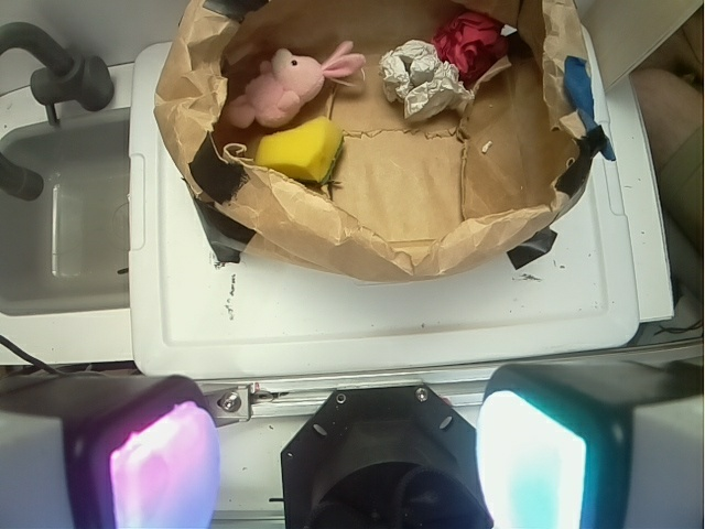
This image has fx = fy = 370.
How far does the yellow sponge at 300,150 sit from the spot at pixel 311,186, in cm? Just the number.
2.9
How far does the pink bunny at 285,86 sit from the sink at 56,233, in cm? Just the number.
23.5
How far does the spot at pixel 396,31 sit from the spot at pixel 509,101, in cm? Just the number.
10.9
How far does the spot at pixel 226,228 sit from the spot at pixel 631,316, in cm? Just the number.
30.5
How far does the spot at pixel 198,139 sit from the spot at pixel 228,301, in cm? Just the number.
13.8
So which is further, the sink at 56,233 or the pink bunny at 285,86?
sink
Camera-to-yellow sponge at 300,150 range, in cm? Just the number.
25.1
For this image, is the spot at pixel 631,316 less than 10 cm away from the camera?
No
